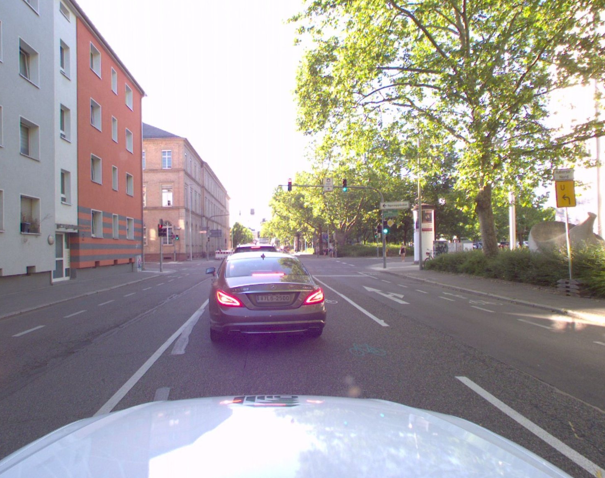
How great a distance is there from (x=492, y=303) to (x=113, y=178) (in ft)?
65.3

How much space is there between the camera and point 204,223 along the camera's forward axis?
183ft

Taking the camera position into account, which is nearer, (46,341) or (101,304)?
(46,341)

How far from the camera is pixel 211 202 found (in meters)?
63.1

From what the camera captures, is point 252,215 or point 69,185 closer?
point 69,185

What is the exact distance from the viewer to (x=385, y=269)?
2586 centimetres

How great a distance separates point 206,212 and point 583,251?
51735mm

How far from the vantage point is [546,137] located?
20.3 metres

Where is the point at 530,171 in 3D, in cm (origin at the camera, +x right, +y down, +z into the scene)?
(1170, -346, 2251)

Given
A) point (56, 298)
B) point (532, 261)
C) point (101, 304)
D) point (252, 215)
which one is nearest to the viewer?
point (101, 304)

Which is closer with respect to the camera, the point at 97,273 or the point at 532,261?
the point at 532,261

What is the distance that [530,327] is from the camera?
791 centimetres

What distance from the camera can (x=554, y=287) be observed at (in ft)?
43.3

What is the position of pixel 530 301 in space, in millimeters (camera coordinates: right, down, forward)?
(5865, 1608, 11227)

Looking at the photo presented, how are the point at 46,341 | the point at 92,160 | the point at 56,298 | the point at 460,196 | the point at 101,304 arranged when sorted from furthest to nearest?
1. the point at 92,160
2. the point at 460,196
3. the point at 56,298
4. the point at 101,304
5. the point at 46,341

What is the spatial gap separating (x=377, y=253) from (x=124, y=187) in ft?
103

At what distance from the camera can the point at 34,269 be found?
13.8 meters

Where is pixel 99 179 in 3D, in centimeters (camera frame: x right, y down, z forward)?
(-1069, -305, 1986)

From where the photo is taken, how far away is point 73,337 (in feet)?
22.2

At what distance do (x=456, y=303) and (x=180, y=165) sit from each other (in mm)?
38257

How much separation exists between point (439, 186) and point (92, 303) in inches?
1733

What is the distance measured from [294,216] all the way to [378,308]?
60.6m

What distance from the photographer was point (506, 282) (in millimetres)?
15260
